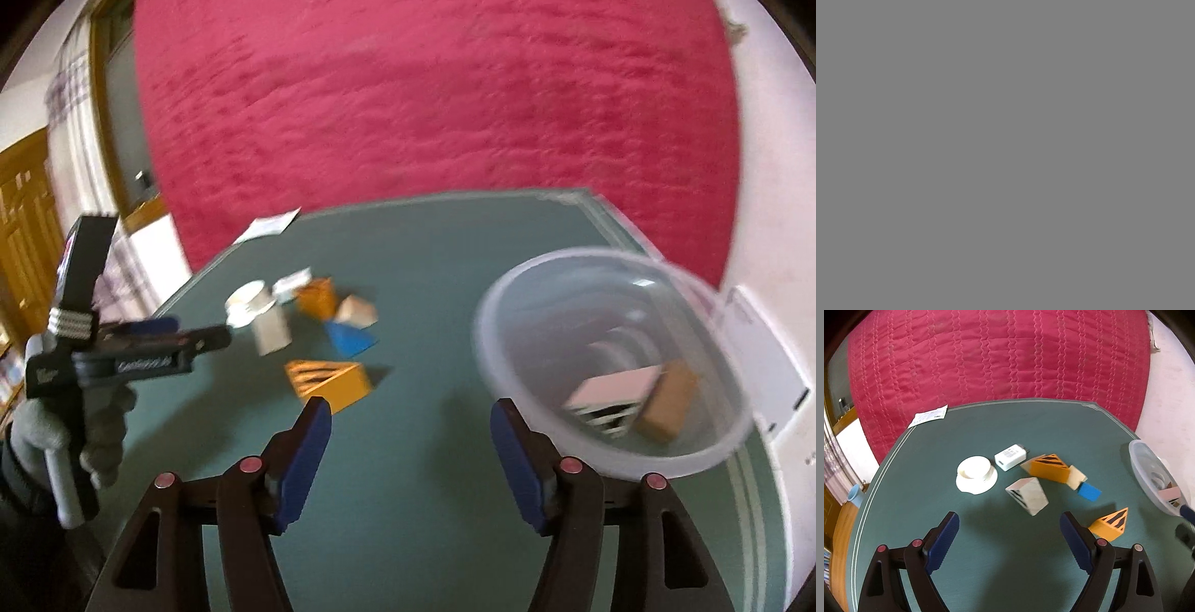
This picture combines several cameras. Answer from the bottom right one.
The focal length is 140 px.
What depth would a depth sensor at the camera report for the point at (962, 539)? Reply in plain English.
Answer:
The depth is 154 mm.
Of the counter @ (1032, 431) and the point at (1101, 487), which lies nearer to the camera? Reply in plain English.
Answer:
The point at (1101, 487), it seems.
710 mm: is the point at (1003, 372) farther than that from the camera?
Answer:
no
